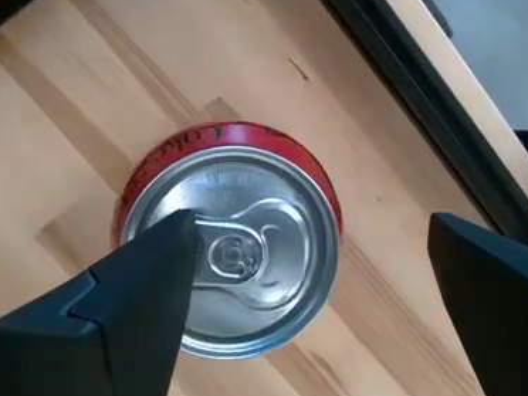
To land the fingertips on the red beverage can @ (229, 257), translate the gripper 2.3 cm left, 0.8 cm down and 0.2 cm forward.
